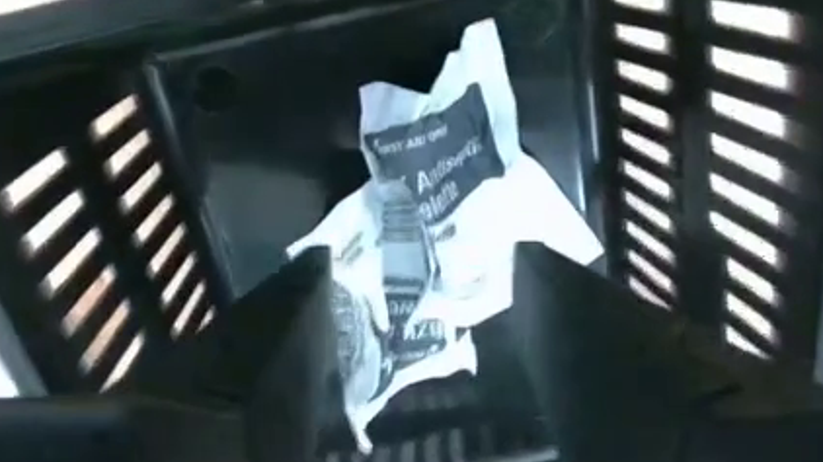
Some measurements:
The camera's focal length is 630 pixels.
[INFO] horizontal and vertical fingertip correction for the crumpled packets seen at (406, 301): 0 centimeters left, 2 centimeters down
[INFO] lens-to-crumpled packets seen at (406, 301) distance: 13 centimeters
